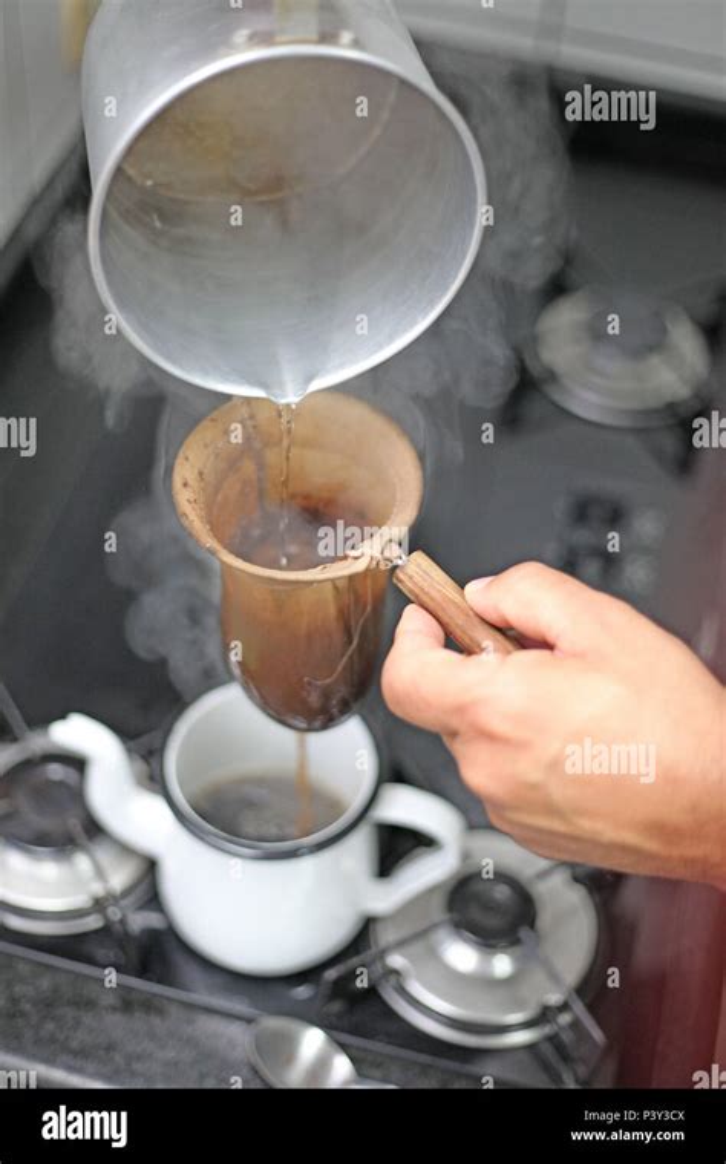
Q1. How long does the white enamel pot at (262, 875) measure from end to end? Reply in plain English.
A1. The physical length of the white enamel pot at (262, 875) comes to roughly 20.3 cm.

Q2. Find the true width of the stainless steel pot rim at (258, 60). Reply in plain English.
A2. For the stainless steel pot rim at (258, 60), the width is 15.2 cm.

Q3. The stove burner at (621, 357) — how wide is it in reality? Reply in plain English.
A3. To grasp the stove burner at (621, 357), the gripper must open about 10.9 cm.

